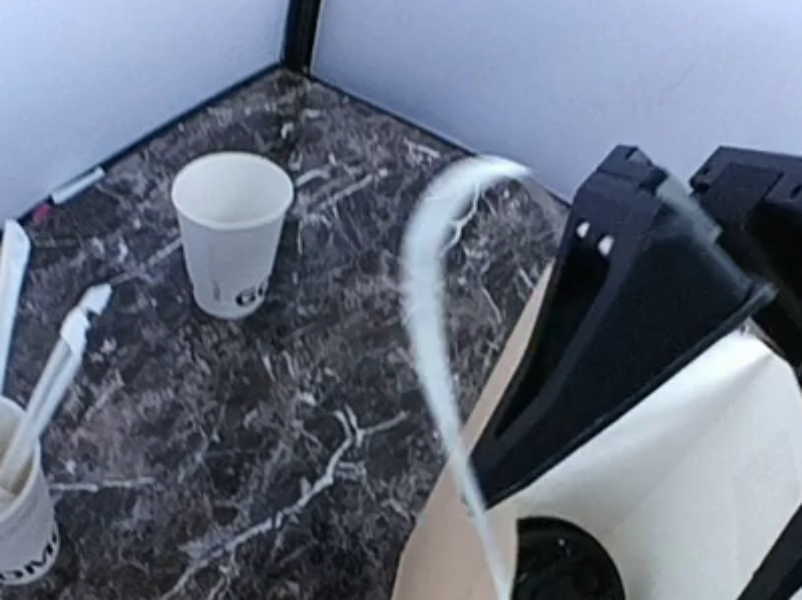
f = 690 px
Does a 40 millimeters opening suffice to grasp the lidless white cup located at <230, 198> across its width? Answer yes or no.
No.

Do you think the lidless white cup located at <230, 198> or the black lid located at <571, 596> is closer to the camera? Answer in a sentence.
Of the two, the lidless white cup located at <230, 198> and the black lid located at <571, 596>, the one nearest the camera is the black lid.

